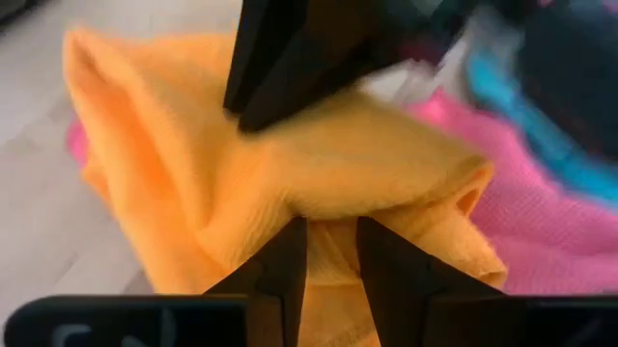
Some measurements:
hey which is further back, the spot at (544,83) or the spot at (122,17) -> The spot at (122,17)
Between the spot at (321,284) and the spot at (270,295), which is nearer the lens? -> The spot at (270,295)
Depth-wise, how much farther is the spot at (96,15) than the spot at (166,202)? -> 6.2 centimeters
